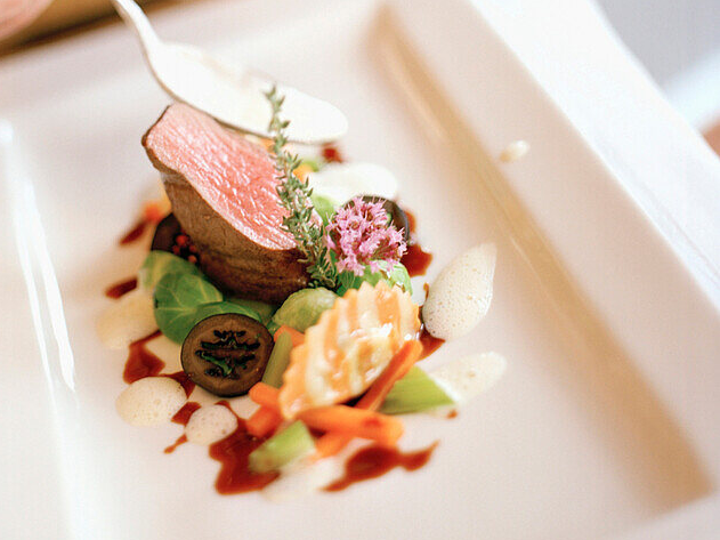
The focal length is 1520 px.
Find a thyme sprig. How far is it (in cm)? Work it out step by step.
Pixel: (298, 202)
Edges: (266, 94), (323, 287)
Size in the image = √((323 - 266)² + (287 - 94)²) = 201 px
True size ≈ 6.5 cm
Depth = focal length · true size / size in the image = 1520 · 6.5 / 201 = 49.2 cm
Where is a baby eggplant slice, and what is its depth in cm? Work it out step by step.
Pixel: (226, 353)
Edges: (184, 370), (269, 335)
Size in the image = √((269 - 184)² + (370 - 335)²) = 92 px
True size ≈ 2.9 cm
Depth = focal length · true size / size in the image = 1520 · 2.9 / 92 = 47.9 cm
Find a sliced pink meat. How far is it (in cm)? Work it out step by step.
Pixel: (227, 204)
Edges: (169, 106), (282, 297)
Size in the image = √((282 - 169)² + (297 - 106)²) = 222 px
True size ≈ 7.4 cm
Depth = focal length · true size / size in the image = 1520 · 7.4 / 222 = 50.7 cm
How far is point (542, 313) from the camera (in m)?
0.477
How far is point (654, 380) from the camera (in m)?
0.437
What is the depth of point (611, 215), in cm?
47.6
